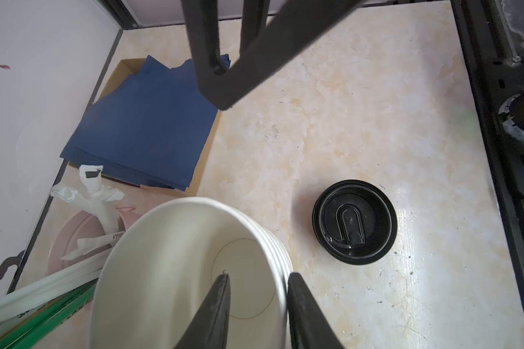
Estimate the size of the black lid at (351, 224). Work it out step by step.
True size ≈ 9.1 cm
Edges: (326, 250), (383, 193)
Size in pixels = √((383 - 326)² + (250 - 193)²) = 81 px
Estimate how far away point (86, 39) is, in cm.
48.9
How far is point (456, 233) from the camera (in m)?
0.256
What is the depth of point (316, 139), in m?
0.329
